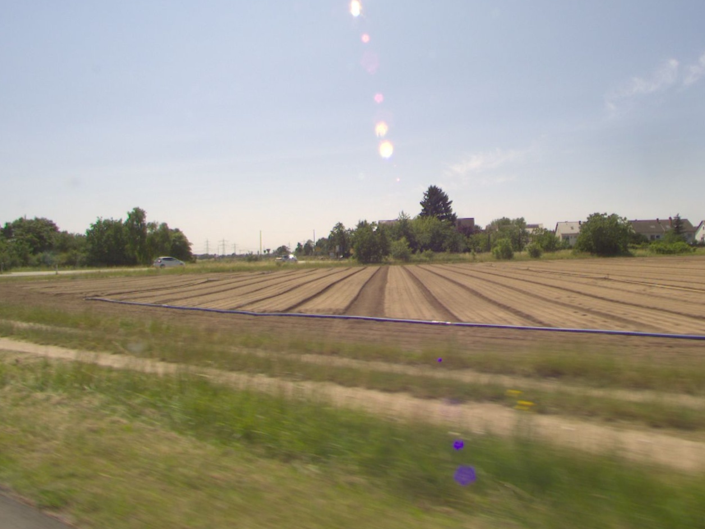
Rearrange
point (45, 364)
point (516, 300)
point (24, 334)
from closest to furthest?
point (45, 364), point (24, 334), point (516, 300)

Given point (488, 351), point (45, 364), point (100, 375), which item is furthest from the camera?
point (45, 364)

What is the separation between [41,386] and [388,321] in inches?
330

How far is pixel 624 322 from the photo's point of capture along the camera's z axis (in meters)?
13.1

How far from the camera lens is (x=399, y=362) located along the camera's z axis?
8.82 m

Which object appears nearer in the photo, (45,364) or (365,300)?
(45,364)

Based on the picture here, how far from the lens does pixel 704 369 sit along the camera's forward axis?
252 inches

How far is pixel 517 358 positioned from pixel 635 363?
1.61m

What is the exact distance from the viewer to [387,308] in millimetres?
17666

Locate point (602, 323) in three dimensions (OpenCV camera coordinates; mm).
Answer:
(5925, 1347, 12489)

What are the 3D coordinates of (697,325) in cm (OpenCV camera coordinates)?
(775, 132, 1160)

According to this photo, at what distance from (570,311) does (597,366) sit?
354 inches

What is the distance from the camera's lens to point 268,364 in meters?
8.33

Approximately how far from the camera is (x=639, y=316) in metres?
13.6

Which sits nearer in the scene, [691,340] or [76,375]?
[76,375]

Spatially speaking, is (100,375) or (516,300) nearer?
(100,375)

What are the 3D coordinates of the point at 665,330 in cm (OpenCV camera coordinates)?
(666, 137, 1108)

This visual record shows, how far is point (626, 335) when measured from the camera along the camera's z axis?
10.6m

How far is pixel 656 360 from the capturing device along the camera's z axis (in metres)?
7.78

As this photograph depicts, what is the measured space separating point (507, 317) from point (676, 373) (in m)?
7.62

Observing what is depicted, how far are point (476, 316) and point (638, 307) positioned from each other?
555 centimetres

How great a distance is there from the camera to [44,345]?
1194 cm

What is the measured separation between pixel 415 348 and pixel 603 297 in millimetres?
13425
